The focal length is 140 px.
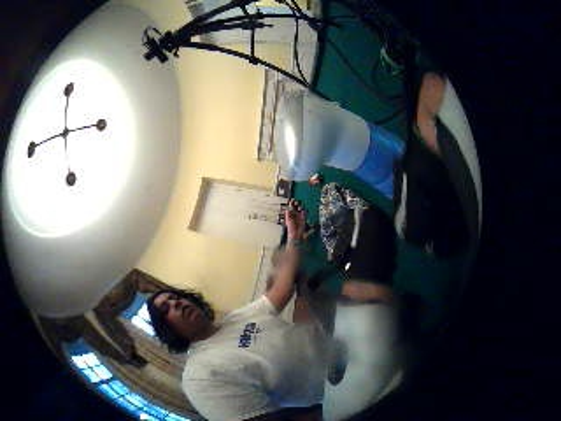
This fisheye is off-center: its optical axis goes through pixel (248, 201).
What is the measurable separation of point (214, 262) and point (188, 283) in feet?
2.609

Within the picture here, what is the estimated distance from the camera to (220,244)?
2.886 metres

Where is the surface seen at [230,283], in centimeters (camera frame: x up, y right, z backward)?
(-169.1, -37.3, -251.6)

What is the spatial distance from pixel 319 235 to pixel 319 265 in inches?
6.08

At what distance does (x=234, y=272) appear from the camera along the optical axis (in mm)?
2609

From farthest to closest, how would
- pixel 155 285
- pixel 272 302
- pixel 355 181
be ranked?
pixel 155 285, pixel 272 302, pixel 355 181

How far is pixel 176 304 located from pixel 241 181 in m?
3.076

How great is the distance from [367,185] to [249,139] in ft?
9.999

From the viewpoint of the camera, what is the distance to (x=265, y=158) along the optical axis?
2.978 metres

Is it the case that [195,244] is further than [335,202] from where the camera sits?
Yes

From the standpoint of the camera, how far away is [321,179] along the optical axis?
22.51 inches

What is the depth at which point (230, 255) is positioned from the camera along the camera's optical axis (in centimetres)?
277.1

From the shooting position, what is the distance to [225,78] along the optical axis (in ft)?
8.134

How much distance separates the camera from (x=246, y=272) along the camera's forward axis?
8.503ft

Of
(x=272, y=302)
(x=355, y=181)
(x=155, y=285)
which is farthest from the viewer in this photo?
(x=155, y=285)

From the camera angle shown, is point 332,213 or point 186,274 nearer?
point 332,213

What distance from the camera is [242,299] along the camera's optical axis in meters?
2.361

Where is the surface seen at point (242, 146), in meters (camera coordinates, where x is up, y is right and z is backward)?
(1.304, -0.139, -3.080)

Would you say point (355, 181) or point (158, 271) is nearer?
point (355, 181)

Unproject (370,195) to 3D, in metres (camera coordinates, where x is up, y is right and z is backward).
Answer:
(0.013, 0.273, -0.238)

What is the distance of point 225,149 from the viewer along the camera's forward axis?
3.233m

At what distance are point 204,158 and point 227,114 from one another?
1279 millimetres

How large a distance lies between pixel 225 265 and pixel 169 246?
1529 mm
